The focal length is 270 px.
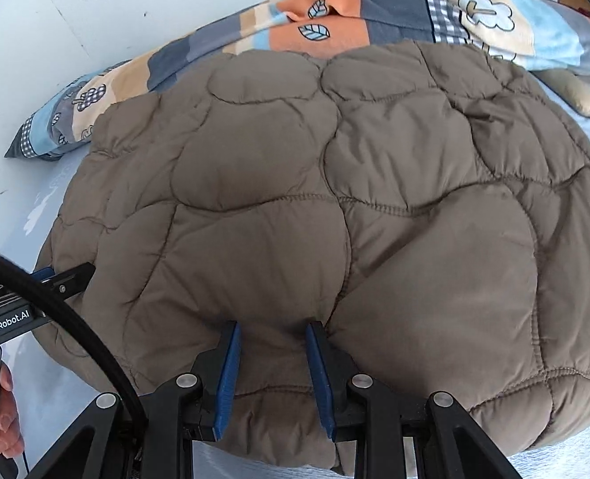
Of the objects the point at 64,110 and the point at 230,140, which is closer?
the point at 230,140

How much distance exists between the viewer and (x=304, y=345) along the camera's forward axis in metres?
0.113

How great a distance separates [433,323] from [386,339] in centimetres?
2.1

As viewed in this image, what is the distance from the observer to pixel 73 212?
0.190 metres

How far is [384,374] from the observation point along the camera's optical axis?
0.096m

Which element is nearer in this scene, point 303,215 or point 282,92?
point 303,215

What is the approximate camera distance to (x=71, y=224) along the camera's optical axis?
18.6cm

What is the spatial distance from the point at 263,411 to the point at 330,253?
7.7 centimetres

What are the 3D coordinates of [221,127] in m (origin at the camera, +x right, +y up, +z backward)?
(-0.047, 0.075, -0.164)

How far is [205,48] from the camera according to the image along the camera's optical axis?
1.313 feet

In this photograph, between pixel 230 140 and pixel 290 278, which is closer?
pixel 290 278

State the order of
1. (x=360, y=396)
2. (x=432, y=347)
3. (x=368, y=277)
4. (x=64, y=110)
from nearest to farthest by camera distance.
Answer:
(x=360, y=396) < (x=432, y=347) < (x=368, y=277) < (x=64, y=110)

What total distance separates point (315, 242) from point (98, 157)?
246mm

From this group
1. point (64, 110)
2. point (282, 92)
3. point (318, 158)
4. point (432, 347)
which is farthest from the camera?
point (64, 110)

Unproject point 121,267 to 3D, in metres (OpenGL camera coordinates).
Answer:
(-0.110, -0.016, -0.148)

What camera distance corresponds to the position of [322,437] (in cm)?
8.8

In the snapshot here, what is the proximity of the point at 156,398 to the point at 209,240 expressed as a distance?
0.088 meters

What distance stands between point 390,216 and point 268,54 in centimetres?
17.4

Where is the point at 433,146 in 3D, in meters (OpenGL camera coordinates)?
(0.079, 0.054, -0.133)

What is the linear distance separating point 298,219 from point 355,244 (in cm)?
2.9

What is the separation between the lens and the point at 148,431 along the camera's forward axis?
49 millimetres

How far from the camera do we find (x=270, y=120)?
15.6cm

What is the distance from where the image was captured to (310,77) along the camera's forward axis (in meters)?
0.182
